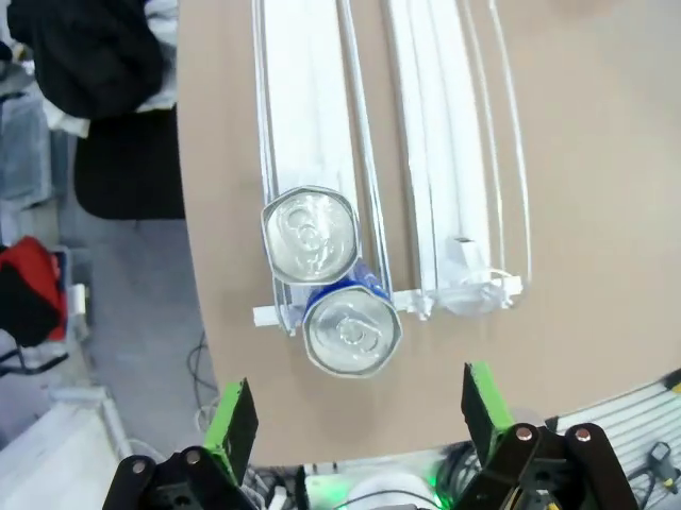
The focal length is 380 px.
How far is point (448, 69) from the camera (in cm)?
30.8
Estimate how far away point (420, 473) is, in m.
0.52
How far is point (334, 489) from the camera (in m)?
0.52
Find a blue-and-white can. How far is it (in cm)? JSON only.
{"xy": [351, 321], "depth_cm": 19.7}
